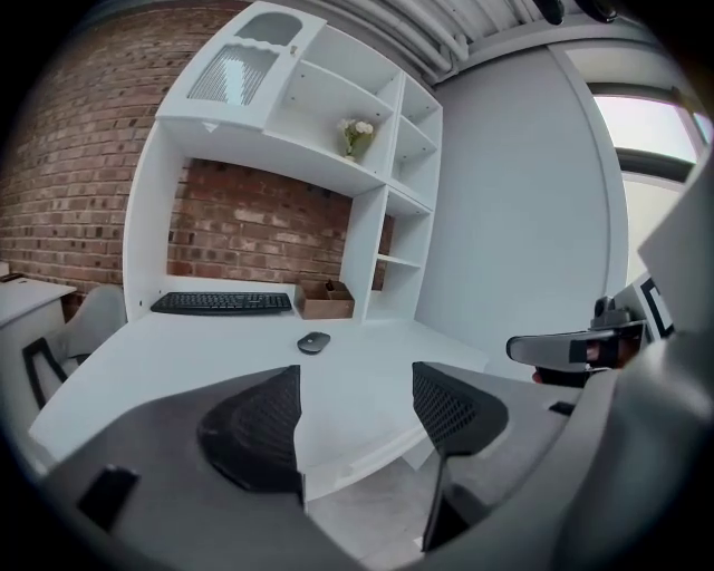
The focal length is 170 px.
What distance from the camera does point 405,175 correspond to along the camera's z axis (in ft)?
2.643

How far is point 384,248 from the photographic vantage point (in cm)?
96.7

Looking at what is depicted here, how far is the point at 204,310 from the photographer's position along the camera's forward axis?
1.264ft

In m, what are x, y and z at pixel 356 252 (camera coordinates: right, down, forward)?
(-0.009, -0.121, 0.661)

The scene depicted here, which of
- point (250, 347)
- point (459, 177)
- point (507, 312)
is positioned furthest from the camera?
point (459, 177)

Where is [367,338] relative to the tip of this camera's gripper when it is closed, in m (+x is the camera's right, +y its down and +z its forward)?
(0.019, 0.116, 0.390)

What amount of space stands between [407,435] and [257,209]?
81.4 cm

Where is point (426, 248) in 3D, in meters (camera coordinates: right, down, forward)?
(0.302, -0.156, 0.712)

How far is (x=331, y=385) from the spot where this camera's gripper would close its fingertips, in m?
0.225

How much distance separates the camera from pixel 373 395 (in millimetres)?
273

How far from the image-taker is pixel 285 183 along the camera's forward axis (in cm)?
62.1

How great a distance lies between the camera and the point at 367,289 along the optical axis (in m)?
0.582

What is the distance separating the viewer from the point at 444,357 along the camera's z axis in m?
0.447

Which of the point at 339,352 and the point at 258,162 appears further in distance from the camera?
the point at 258,162

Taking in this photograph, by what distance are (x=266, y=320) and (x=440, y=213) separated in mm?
1135

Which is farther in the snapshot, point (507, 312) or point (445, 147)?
point (445, 147)

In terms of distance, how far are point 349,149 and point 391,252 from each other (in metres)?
0.527

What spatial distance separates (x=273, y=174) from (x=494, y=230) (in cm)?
109.6

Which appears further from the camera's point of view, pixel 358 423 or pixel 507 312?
pixel 507 312

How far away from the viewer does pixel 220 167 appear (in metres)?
0.467

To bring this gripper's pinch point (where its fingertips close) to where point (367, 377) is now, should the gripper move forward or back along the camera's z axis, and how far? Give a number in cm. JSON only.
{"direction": "forward", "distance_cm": 21.1}

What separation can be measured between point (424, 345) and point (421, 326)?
0.624 feet

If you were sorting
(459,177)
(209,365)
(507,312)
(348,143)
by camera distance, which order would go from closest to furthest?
(209,365) → (348,143) → (507,312) → (459,177)

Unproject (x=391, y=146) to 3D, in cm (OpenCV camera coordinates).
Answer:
(11.6, -49.3, 50.6)

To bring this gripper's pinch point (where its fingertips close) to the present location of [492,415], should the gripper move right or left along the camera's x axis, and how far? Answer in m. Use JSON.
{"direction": "right", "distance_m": 0.032}

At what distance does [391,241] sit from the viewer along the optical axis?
0.884 m

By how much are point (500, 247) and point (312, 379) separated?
992 mm
